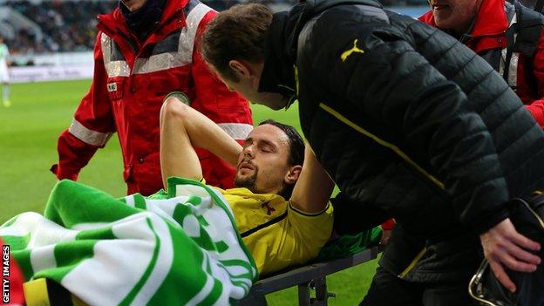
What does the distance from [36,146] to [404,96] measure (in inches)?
478

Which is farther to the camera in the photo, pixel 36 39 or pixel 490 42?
pixel 36 39

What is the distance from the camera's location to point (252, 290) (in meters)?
3.25

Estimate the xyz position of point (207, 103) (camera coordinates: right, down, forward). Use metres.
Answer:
(-0.36, -0.27, 4.82)

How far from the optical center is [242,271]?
322cm

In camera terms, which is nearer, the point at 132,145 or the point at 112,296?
the point at 112,296

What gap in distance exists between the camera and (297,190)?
138 inches

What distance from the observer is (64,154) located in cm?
525

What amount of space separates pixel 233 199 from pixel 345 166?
3.71ft

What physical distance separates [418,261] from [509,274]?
446 mm

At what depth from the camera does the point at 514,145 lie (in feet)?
8.64

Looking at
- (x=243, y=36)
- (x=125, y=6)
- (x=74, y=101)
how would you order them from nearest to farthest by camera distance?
(x=243, y=36) < (x=125, y=6) < (x=74, y=101)

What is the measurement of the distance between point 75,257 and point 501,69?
84.4 inches

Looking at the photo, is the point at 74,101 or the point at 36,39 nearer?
the point at 74,101

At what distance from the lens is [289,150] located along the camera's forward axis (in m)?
4.06

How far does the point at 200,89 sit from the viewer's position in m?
4.83

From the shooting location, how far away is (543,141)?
8.82ft

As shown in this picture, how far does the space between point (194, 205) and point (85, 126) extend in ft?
6.71

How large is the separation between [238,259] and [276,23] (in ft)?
3.19

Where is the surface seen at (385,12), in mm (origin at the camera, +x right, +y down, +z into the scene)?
(353, -436, 2721)

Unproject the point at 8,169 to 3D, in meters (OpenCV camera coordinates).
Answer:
(-3.48, 0.22, 11.57)

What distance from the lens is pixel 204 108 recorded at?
4.83 m

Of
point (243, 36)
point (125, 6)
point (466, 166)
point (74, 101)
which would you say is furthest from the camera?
point (74, 101)
